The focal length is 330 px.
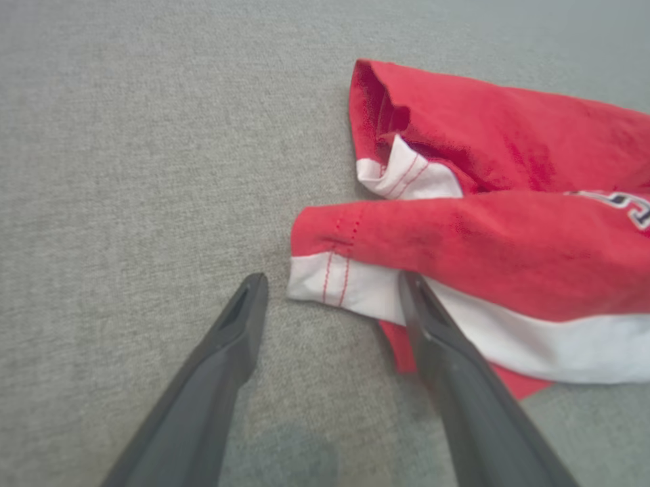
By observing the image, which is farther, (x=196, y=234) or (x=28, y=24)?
(x=28, y=24)

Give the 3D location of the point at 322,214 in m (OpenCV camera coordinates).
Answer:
(-0.001, -0.008, 0.101)

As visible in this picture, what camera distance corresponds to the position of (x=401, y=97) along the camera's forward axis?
0.453 feet

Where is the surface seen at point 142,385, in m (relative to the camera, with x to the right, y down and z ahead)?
(-0.049, 0.038, 0.089)

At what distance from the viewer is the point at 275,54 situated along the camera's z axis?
0.18 m

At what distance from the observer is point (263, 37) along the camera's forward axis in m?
0.19

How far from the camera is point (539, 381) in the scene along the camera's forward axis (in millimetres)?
105

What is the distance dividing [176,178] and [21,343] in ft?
0.22

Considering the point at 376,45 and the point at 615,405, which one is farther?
the point at 376,45

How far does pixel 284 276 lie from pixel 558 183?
0.410ft

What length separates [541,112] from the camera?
160 millimetres

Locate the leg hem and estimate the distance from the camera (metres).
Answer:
(341,287), 0.105 metres

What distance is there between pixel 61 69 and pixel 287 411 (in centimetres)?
16.8

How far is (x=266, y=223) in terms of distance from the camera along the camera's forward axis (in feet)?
0.40

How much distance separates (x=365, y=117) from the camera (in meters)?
0.15

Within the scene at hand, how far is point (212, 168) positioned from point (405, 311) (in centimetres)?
9.0

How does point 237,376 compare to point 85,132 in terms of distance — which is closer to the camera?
point 237,376

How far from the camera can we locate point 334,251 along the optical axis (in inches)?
4.01
